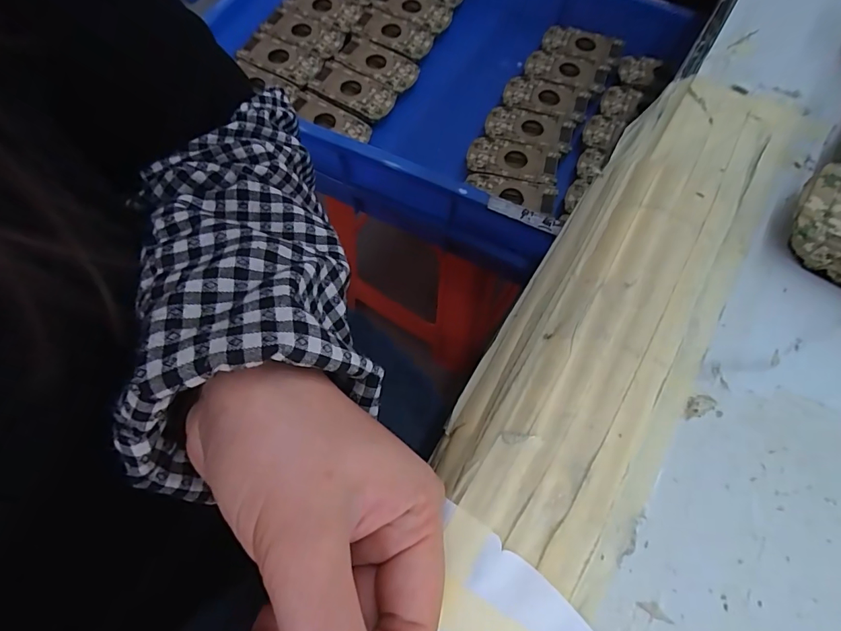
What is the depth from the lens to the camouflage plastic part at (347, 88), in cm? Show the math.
Edge pixels: (319, 72), (391, 110)
Actual size parallel to the image plane ~ 9.4 cm
Apparent size = sqrt((391 - 319)**2 + (110 - 72)**2) = 81 px
Focal length ~ 450 px
Depth = focal length * actual size / apparent size = 450 * 9.4 / 81 = 52.2 cm
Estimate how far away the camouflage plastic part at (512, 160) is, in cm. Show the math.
Edge pixels: (467, 152), (557, 167)
Actual size parallel to the image plane ~ 9.8 cm
Apparent size = sqrt((557 - 467)**2 + (167 - 152)**2) = 91 px
Depth = focal length * actual size / apparent size = 450 * 9.8 / 91 = 48.5 cm
